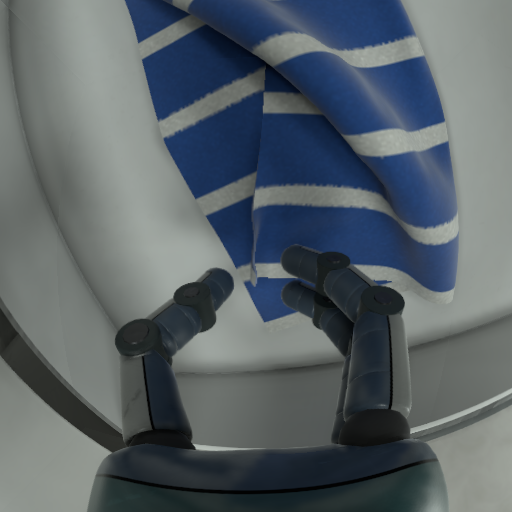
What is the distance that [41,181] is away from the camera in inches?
5.56

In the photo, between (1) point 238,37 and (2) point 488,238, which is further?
(2) point 488,238

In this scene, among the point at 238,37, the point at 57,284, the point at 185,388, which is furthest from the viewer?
the point at 185,388

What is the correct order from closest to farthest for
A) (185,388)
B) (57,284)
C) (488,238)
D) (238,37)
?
(238,37) < (488,238) < (57,284) < (185,388)

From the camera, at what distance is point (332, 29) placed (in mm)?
85

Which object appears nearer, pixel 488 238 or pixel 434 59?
pixel 434 59

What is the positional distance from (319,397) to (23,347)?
602 millimetres

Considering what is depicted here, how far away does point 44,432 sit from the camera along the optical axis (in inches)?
3.07

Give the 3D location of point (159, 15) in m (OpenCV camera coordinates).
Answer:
(-0.053, -0.131, 0.086)

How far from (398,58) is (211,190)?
127mm

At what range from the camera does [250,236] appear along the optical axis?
0.489 ft

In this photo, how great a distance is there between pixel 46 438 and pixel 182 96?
7.90 inches

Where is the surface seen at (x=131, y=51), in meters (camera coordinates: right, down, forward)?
(-0.071, -0.116, 0.098)

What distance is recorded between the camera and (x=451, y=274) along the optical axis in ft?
0.390

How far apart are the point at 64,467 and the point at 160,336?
122 mm

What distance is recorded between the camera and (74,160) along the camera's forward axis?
133 millimetres

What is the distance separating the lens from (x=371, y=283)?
8.0 centimetres

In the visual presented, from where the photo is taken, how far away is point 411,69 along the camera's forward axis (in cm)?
8.7

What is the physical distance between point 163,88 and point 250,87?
0.047 metres

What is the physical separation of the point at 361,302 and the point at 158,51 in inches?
6.01

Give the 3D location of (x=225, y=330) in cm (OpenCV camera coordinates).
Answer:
(-2.4, 5.8, 19.2)

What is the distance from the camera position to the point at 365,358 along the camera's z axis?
0.054m
